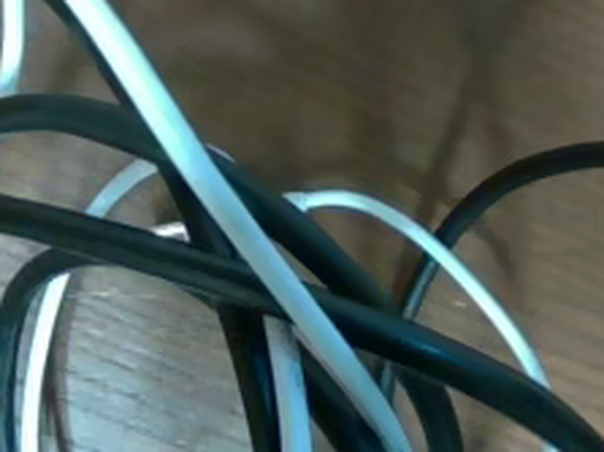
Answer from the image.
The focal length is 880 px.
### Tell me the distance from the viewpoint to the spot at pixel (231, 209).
93 millimeters.

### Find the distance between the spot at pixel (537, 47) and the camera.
192 millimeters.

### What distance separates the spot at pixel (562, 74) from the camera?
193 millimeters.

